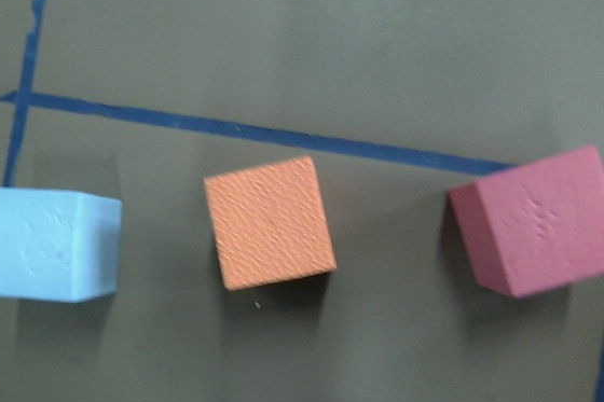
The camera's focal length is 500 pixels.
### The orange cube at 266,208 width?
0.06 m.

